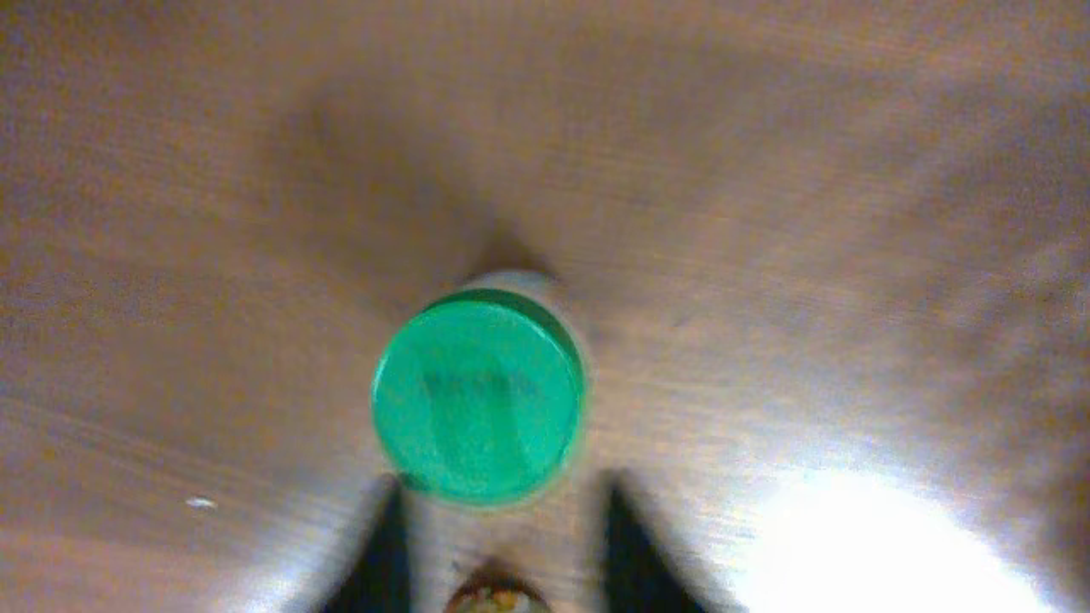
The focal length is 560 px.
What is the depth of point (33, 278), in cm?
25.4
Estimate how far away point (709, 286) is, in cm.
24.2
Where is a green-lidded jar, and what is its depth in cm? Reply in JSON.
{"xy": [482, 382], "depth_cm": 16.7}
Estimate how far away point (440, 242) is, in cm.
24.4
